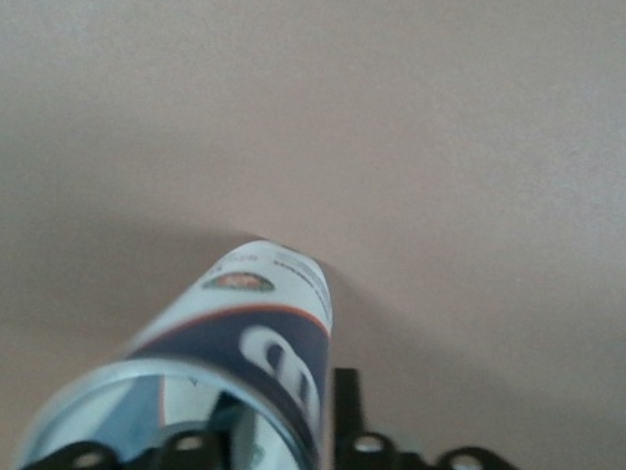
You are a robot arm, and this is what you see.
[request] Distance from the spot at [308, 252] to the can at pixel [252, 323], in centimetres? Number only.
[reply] 15.9
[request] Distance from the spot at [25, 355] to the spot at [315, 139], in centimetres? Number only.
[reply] 22.4
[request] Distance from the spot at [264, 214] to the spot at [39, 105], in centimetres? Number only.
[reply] 14.8
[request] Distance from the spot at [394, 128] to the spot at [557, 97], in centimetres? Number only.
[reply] 9.4
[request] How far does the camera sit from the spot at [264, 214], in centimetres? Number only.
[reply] 33.8
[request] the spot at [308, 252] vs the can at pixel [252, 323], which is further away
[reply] spot at [308, 252]
